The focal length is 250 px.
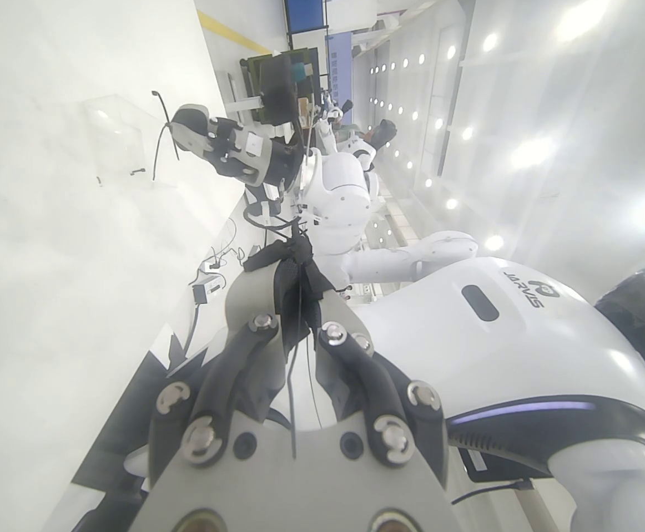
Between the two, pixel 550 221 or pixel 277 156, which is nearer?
pixel 277 156

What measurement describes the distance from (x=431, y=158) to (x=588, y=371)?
232.15 inches

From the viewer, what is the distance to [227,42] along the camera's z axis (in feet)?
7.654

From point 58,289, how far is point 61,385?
0.312 ft

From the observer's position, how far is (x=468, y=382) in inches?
12.85

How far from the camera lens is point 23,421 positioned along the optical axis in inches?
7.52

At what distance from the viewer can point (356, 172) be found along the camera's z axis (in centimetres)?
39.5

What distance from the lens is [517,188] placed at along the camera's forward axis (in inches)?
157.20

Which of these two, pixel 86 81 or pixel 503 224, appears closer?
pixel 86 81

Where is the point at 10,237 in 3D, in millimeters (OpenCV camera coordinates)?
(-271, -25, 194)

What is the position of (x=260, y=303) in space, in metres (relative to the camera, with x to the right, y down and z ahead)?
(-0.028, 0.017, 0.106)

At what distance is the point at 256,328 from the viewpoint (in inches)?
3.52

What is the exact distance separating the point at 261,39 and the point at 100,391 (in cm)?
455.3

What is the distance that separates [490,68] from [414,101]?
1.820 metres

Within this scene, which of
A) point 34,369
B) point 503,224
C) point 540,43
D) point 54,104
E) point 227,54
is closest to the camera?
point 34,369

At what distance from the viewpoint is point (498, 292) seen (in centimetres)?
36.6

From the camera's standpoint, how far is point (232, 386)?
0.229 feet

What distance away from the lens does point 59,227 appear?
0.233m

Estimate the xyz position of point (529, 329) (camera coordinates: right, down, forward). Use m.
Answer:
(0.249, 0.079, 0.321)

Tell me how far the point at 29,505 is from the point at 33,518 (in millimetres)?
14

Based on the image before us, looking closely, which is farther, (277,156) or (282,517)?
(277,156)

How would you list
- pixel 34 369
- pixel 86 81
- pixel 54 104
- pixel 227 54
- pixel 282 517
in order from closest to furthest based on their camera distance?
pixel 282 517
pixel 34 369
pixel 54 104
pixel 86 81
pixel 227 54

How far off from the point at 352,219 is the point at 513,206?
4.713 m
